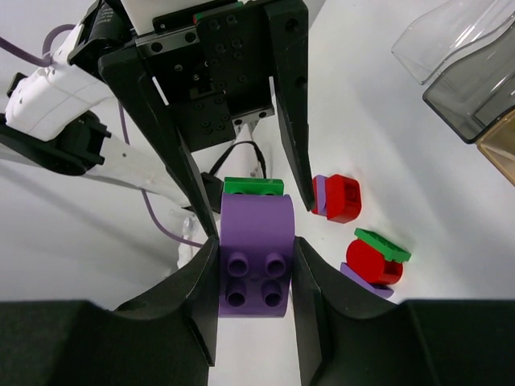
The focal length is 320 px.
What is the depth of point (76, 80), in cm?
30.8
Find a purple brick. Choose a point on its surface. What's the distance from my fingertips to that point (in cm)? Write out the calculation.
Where the fingertips would meet: at (257, 242), depth ≈ 14.9 cm
Purple brick: at (258, 223), depth ≈ 13.5 cm
Ahead = object depth - fingertip depth = 13.5 - 14.9 = -1.4 cm
Right of the fingertips ≈ 0.1 cm
Down from the fingertips ≈ -1.0 cm
Distance = √(ahead² + right² + down²) = √((-1.4)² + 0.1² + (-1.0)²) = 1.7 cm
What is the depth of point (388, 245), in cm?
35.9
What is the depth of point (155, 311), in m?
0.06
